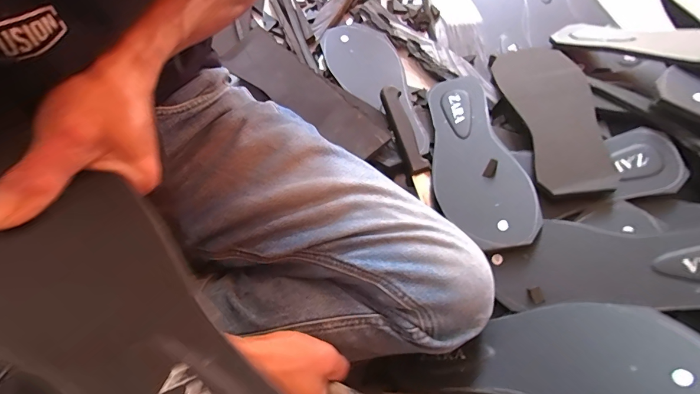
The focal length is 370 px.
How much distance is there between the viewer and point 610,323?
316mm

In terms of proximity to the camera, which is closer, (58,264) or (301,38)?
(58,264)

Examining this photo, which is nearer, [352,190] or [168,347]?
[168,347]

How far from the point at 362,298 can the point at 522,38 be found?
1.585ft

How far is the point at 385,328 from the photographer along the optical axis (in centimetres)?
32.3

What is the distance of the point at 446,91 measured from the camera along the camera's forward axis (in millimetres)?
505

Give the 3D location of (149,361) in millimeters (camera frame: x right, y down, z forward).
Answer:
(-102, 84, 186)

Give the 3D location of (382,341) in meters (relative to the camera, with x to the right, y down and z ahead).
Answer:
(0.030, 0.133, 0.338)

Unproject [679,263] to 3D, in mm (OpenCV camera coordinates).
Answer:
(298, 60, 331)

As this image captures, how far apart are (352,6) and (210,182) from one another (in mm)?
414

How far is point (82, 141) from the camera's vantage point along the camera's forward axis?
200 mm

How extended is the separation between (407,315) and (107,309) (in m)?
0.220

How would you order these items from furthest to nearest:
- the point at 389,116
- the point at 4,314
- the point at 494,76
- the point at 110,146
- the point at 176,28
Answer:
the point at 494,76 > the point at 389,116 > the point at 176,28 > the point at 110,146 > the point at 4,314

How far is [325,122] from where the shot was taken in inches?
18.75

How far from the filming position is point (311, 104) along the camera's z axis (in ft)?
1.593

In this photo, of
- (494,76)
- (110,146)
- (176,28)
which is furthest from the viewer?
(494,76)

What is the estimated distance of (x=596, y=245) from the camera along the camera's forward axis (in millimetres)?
364

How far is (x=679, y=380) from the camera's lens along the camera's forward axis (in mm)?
265

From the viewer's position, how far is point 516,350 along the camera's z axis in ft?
1.107

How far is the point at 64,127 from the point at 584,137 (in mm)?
473

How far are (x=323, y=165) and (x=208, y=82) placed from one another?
15.4 centimetres

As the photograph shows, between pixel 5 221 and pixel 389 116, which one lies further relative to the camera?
pixel 389 116

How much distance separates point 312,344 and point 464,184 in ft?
0.847
